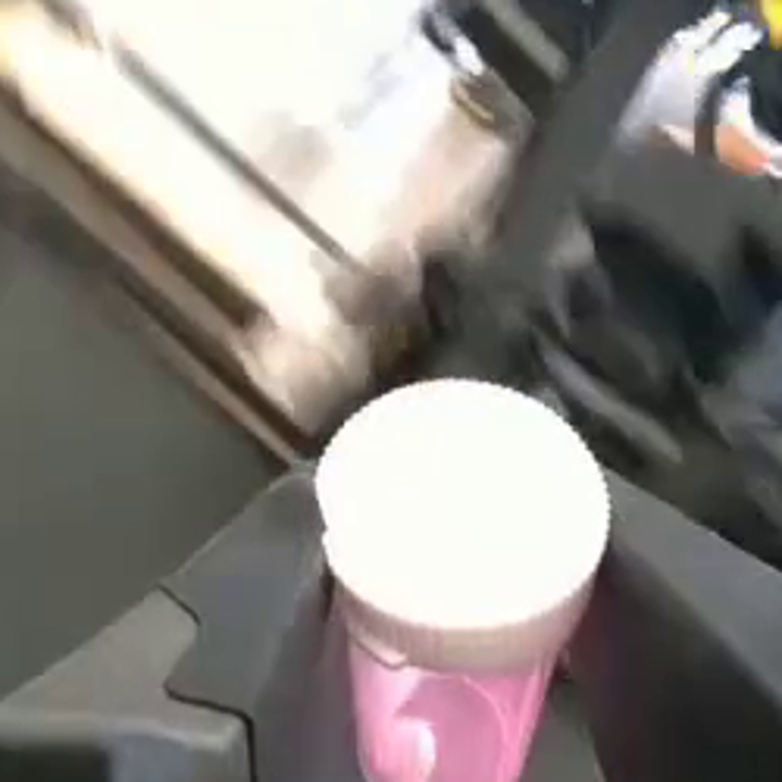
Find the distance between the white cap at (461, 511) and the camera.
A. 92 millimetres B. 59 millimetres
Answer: A. 92 millimetres
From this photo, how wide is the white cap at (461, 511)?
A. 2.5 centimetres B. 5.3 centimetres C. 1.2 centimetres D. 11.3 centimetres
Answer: A. 2.5 centimetres
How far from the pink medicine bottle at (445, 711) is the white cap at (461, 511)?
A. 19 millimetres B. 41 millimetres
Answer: A. 19 millimetres
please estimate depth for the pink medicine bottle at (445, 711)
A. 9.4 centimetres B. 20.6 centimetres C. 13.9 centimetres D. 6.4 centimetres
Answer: A. 9.4 centimetres
